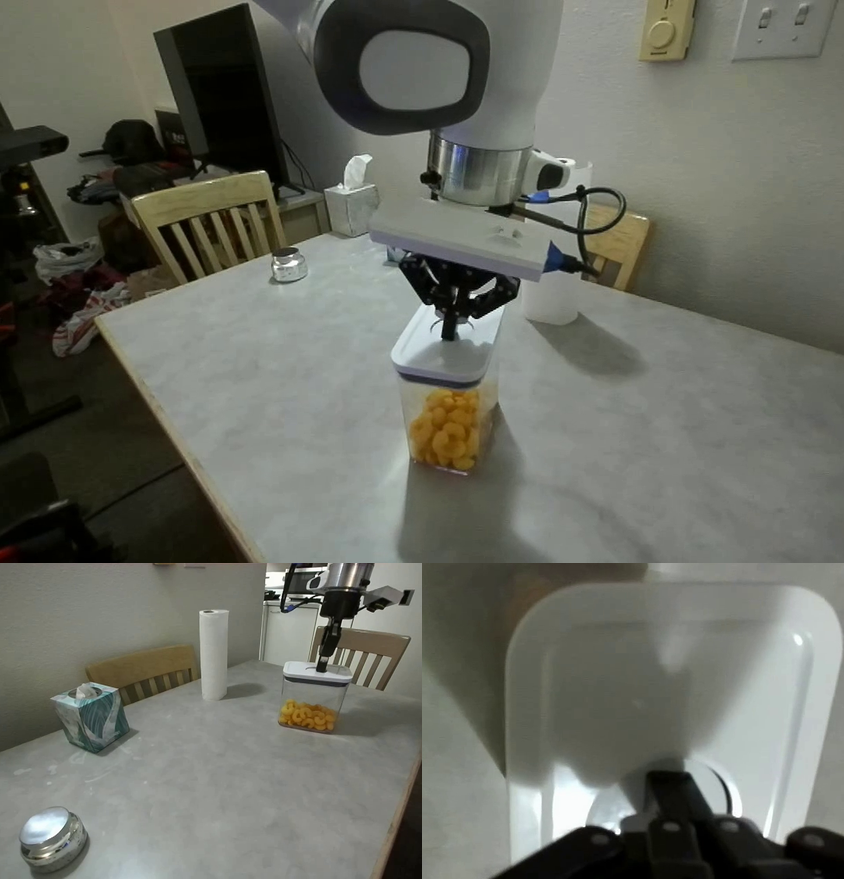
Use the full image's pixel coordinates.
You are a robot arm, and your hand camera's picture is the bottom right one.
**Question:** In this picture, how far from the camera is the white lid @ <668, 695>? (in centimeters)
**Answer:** 16.1 cm.

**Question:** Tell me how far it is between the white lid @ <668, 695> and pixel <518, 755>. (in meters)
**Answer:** 0.051 m.

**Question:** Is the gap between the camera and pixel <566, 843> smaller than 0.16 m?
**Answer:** Yes.

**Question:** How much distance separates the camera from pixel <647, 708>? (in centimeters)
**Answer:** 16.1 cm.

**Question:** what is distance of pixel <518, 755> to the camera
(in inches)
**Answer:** 6.1 in.

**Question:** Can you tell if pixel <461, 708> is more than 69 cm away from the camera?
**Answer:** No.

